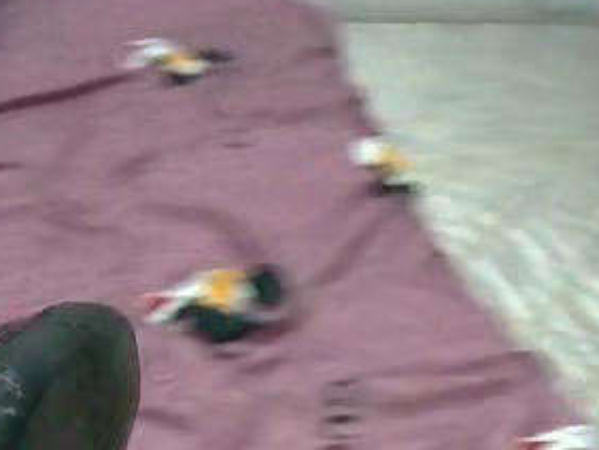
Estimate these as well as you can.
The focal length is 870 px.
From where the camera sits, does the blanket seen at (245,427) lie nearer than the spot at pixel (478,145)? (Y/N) Y.
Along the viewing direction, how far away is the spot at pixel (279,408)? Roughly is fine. 23 inches.
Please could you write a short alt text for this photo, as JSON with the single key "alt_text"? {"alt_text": "Blurry view of a wrinkled mauve cloth with white, yellow and black shapes on it, beside a pale surface, with a dark rounded object at the lower left."}
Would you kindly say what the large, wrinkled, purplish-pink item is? A cloth or blanket
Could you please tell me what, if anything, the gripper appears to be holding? Nothing visible
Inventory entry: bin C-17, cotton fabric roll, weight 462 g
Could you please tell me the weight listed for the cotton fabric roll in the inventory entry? The listed weight is 462 g.
